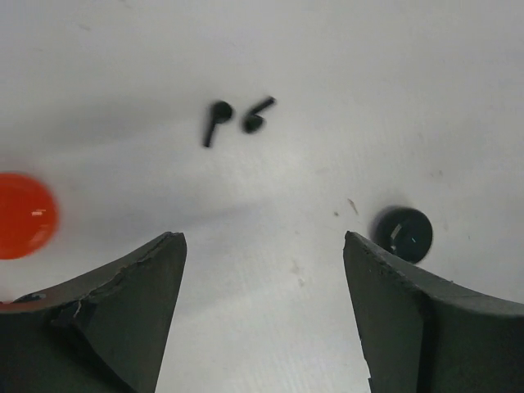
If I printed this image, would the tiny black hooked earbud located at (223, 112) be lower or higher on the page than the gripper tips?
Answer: higher
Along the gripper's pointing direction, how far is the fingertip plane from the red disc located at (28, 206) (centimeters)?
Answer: 2.7 centimeters
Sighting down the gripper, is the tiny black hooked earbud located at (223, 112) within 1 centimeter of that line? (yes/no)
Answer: no
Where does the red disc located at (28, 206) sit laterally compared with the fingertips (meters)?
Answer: 0.131 meters left
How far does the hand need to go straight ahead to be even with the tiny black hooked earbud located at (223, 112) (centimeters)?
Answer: 9.8 centimeters
